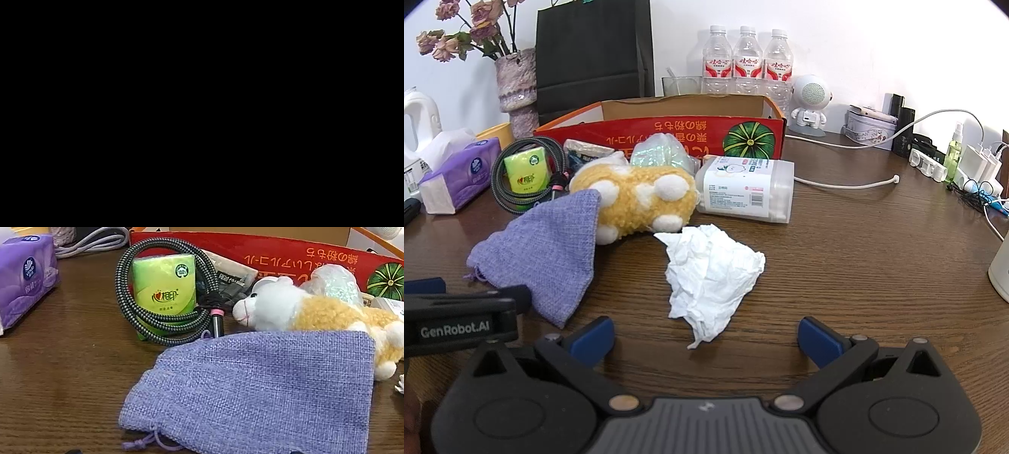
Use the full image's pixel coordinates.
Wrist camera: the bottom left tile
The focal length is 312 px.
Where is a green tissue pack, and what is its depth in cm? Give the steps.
Location: (164, 287)
Edge pixels: (162, 255), (167, 316)
Apparent size = √((167 - 162)² + (316 - 255)²) = 61 px
Real size ≈ 4.9 cm
Distance = focal length · real size / apparent size = 312 · 4.9 / 61 = 25.1 cm
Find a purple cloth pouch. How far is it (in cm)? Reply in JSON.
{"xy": [256, 400], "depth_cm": 17.6}
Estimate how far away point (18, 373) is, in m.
0.221
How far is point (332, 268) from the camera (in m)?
0.242
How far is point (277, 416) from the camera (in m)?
0.168
